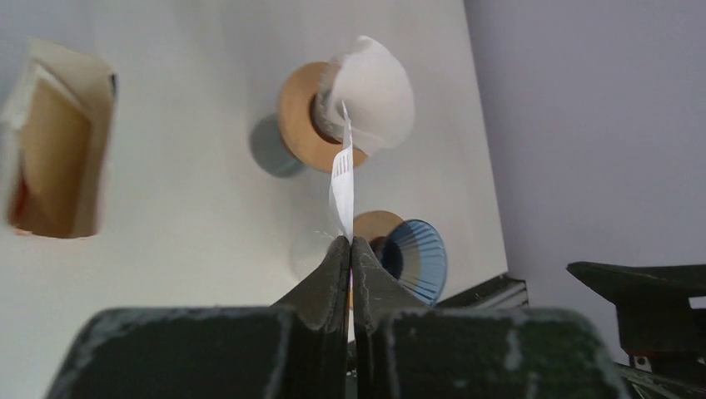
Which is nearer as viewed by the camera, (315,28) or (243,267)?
(243,267)

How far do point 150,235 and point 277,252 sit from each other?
0.154 m

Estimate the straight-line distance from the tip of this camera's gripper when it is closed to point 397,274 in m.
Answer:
0.281

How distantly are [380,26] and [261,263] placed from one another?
1.524 ft

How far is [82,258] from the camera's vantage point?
357 millimetres

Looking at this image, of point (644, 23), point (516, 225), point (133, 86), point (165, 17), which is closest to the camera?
point (133, 86)

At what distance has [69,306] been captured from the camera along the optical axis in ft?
1.139

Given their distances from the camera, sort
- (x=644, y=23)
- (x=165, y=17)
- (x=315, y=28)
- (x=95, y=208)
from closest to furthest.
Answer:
(x=95, y=208) → (x=165, y=17) → (x=315, y=28) → (x=644, y=23)

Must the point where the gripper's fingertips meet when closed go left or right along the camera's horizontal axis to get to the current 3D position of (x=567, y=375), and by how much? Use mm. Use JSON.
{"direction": "right", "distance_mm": 19}

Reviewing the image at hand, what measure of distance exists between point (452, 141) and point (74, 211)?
62.1 centimetres

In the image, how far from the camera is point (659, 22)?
0.592 meters

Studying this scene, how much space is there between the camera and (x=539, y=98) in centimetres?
75.4

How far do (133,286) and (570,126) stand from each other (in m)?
0.788

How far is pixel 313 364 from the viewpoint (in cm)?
4.9

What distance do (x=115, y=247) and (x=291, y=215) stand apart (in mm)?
209

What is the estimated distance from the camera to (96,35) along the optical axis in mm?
383

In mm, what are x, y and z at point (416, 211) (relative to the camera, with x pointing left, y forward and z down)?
(-111, 645, 19)

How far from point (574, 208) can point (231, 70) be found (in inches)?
27.18

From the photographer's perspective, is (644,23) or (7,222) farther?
(644,23)

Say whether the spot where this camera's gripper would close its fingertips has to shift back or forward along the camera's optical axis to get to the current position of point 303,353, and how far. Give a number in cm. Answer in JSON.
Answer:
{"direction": "back", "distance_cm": 10.7}

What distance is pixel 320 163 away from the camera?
0.370 metres

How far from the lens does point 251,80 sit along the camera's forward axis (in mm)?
484

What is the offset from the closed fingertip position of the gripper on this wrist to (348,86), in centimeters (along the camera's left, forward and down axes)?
(0.4, 16.6, -11.9)

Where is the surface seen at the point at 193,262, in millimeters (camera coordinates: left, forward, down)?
(189, 418, 72)

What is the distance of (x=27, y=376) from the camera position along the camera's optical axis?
1.068 feet

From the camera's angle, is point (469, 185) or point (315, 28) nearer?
point (315, 28)

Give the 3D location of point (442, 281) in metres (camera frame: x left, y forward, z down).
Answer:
(-0.094, 0.386, 0.087)
